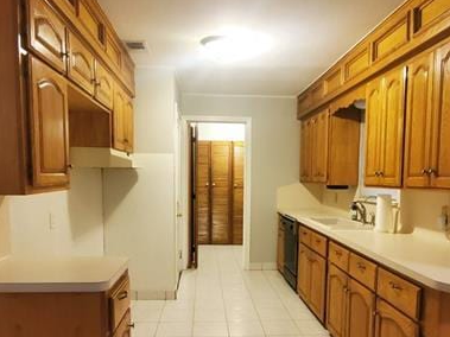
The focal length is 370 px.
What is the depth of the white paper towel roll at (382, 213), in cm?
295.5
